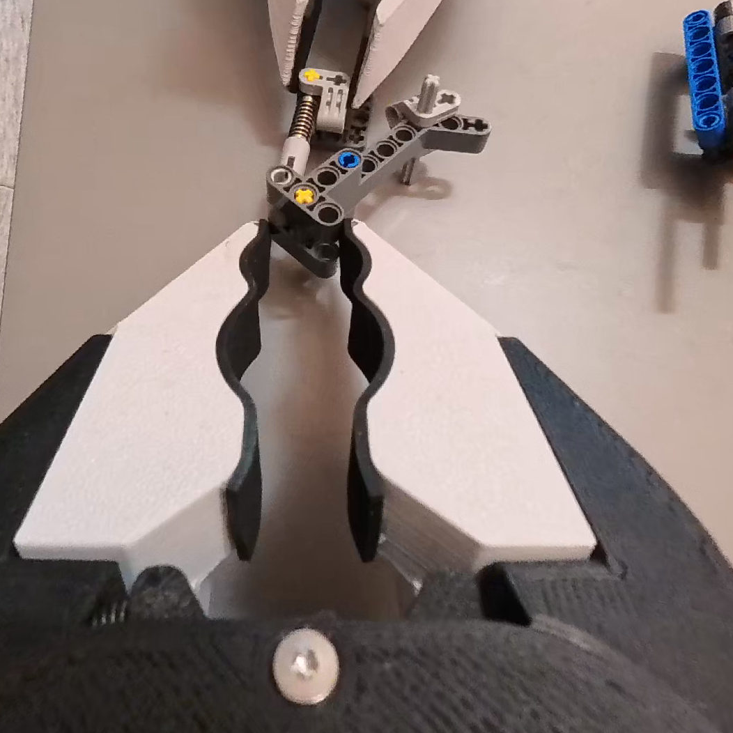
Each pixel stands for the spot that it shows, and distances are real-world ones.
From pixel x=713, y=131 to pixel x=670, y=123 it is three centimetres.
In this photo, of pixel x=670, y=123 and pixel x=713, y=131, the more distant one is pixel x=670, y=123.
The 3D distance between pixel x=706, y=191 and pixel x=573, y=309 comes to six centimetres.
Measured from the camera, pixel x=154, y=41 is eighteen centimetres away.
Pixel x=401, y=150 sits fifteen centimetres from the camera.
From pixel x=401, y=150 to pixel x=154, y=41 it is eleven centimetres.
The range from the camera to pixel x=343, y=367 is sixteen centimetres.
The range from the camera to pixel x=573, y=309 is seventeen centimetres.
